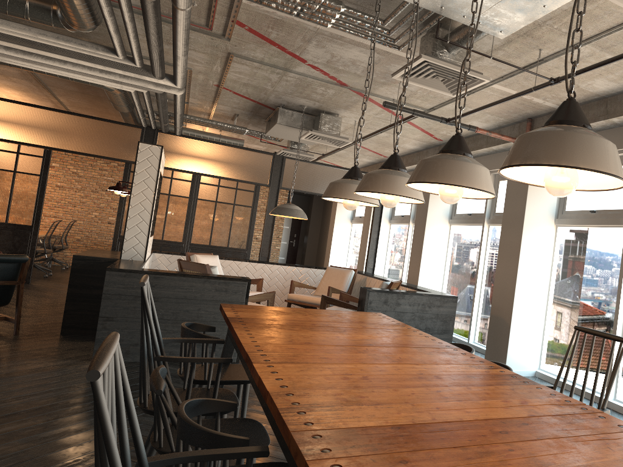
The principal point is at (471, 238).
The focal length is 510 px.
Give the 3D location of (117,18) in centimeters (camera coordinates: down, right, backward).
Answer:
(-204, -330, -470)

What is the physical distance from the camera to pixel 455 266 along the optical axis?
27.3 feet

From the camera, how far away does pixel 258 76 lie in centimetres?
592

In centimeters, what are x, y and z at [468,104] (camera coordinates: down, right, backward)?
(-158, -4, -597)

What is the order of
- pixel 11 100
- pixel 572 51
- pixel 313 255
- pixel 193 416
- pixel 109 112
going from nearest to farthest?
pixel 572 51 → pixel 193 416 → pixel 11 100 → pixel 109 112 → pixel 313 255

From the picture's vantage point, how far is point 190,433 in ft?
4.78

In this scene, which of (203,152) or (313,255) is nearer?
(203,152)

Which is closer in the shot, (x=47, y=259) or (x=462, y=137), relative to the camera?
(x=462, y=137)

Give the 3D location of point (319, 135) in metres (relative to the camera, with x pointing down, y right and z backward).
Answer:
(-1.41, -2.10, -6.94)

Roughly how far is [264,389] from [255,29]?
12.8 feet

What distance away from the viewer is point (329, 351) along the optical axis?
7.74ft

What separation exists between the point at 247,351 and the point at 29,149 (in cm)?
881

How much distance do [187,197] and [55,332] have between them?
4457 millimetres

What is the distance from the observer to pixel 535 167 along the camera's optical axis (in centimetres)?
158

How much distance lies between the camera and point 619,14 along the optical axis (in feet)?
11.4

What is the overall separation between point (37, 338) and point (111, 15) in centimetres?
330

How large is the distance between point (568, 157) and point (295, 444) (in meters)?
0.99

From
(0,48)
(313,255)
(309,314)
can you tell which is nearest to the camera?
(309,314)

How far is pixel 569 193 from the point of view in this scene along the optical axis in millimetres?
1411

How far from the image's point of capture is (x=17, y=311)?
4.98m

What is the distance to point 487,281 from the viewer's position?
744 cm

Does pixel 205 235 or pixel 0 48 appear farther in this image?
pixel 205 235

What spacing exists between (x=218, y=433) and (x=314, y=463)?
0.46 metres
